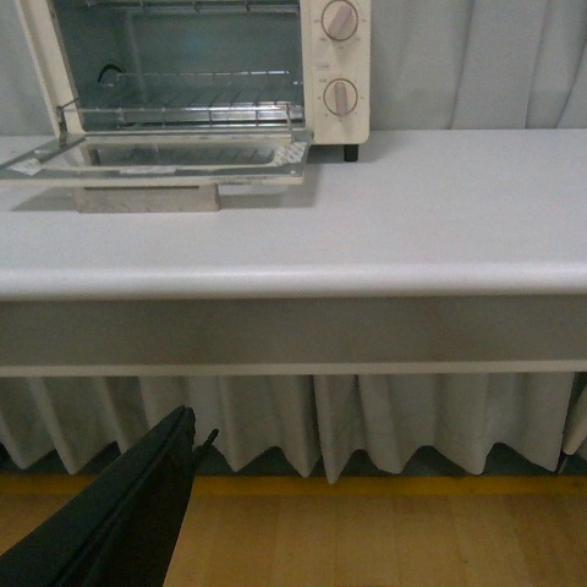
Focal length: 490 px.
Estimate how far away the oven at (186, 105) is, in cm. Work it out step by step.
Actual size ≈ 36.6 cm
Endpoints: (48, 105), (368, 105)
Size in pixels = 368 − 48 = 320 px
Depth = focal length × actual size ÷ size in pixels = 490 × 36.6 ÷ 320 = 56.0 cm
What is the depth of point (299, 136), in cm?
55.1
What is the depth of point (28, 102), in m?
0.68
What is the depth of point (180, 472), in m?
0.09
